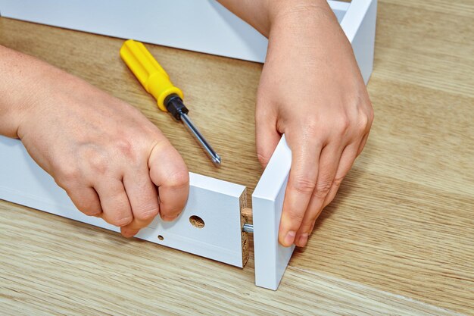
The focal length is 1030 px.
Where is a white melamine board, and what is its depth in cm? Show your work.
Position in the image: (270, 219)
Opposite edges: (266, 287), (284, 136)
Apparent size = sqrt((284 - 266)^2 + (287 - 136)^2) = 152 px
True size ≈ 10.3 cm
Distance from the camera = focal length * true size / apparent size = 1030 * 10.3 / 152 = 69.8 cm
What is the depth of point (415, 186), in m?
0.787
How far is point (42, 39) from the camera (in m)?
0.968
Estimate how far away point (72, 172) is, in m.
0.697
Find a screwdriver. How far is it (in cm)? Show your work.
Position in the image: (161, 88)
Opposite edges: (125, 42), (219, 164)
Apparent size = sqrt((219 - 125)^2 + (164 - 42)^2) = 154 px
True size ≈ 12.9 cm
Distance from the camera = focal length * true size / apparent size = 1030 * 12.9 / 154 = 86.3 cm
